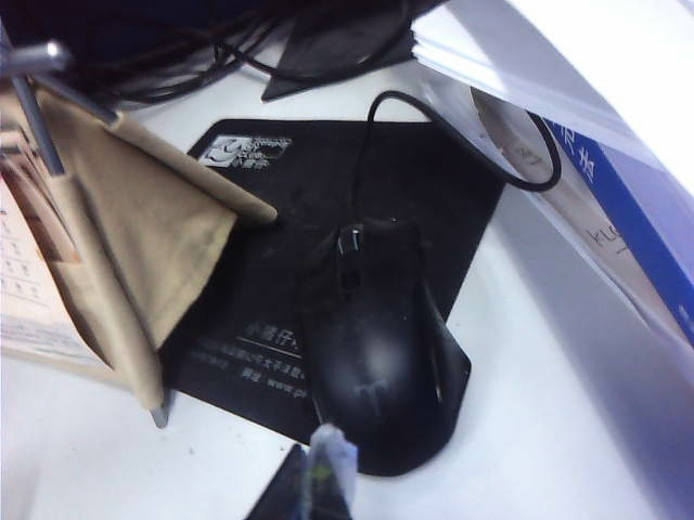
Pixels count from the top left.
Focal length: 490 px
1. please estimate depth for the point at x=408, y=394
Depth: 17.5 centimetres.
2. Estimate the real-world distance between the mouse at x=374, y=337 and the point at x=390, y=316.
It comes to 1.0 centimetres.
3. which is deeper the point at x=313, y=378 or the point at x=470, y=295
Probably the point at x=470, y=295.
